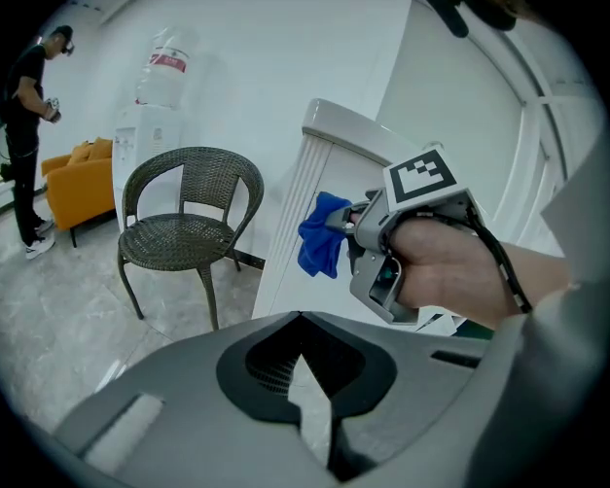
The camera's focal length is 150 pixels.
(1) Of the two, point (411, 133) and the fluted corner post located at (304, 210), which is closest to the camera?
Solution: The fluted corner post located at (304, 210)
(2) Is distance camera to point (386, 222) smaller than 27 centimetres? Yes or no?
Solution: Yes
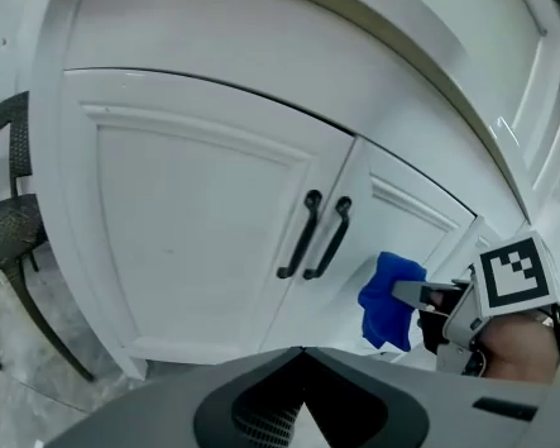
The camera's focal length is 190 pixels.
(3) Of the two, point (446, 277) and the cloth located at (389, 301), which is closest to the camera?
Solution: The cloth located at (389, 301)
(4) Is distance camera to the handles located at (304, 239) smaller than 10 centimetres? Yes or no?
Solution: No
